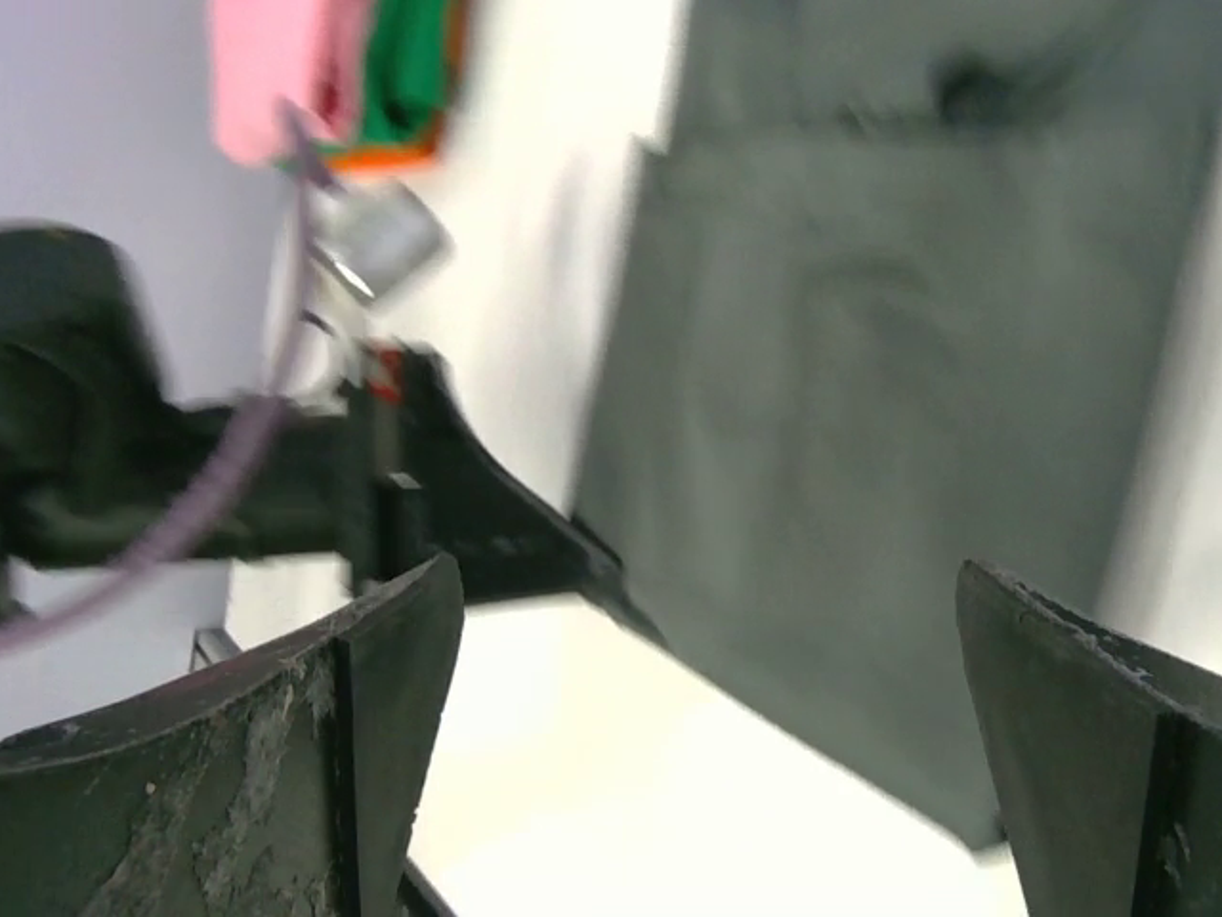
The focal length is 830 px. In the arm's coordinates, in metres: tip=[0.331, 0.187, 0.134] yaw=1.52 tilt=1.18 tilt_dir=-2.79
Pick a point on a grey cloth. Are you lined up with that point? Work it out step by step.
Grey cloth: pixel (888, 333)
Where the gripper would land, going straight down: (1003, 585)
Error right in the picture: about -0.034 m
Error up in the picture: about 0.081 m
Picture right, in the arm's axes = (cos(yaw), sin(yaw)) = (cos(1.52), sin(1.52)) = (0.051, 0.999)
Picture up, in the arm's axes = (-sin(yaw), cos(yaw)) = (-0.999, 0.051)
Move = error right * picture right + error up * picture up = -0.034 * (0.051, 0.999) + 0.081 * (-0.999, 0.051) = (-0.083, -0.030) m
Target = tip + move = (0.331, 0.187) + (-0.083, -0.030) = (0.248, 0.157) m
Distance to move = sqrt((-0.083)^2 + (-0.030)^2) = 0.088 m
Lined up (within 0.02 m)? 0.088 >= 0.02, so no
